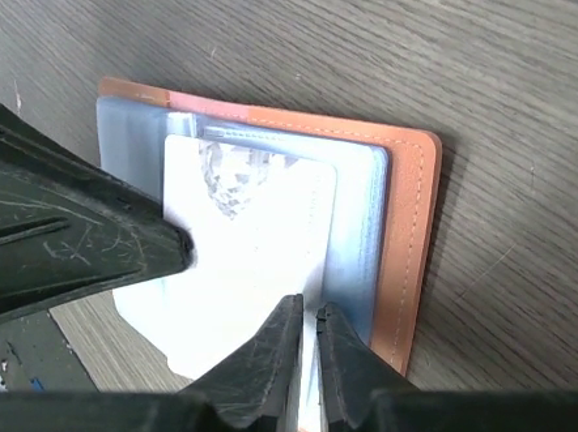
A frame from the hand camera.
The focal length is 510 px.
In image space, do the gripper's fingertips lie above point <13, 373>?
Yes.

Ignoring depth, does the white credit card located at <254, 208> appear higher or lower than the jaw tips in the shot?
Higher.

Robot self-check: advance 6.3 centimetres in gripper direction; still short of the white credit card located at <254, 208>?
No.

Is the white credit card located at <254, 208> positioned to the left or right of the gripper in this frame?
Left.

